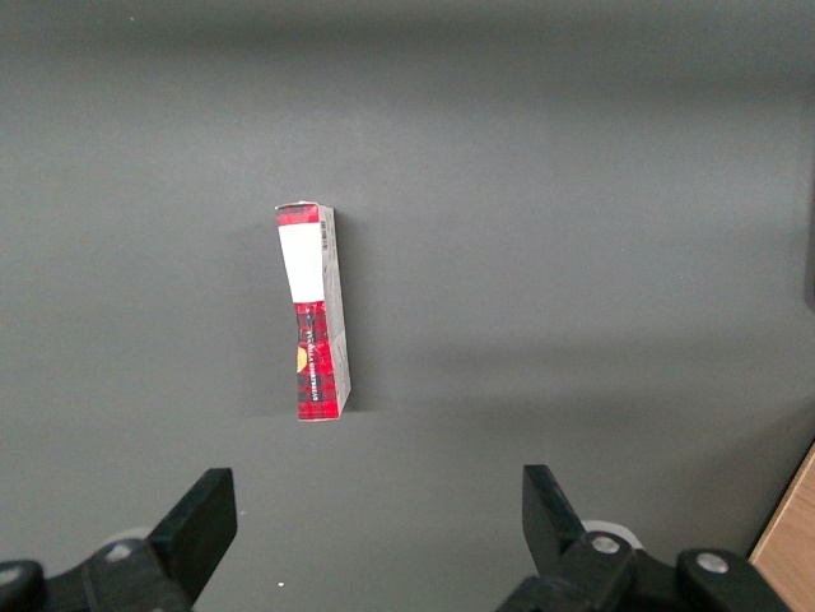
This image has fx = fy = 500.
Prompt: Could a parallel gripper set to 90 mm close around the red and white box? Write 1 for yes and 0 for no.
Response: 1

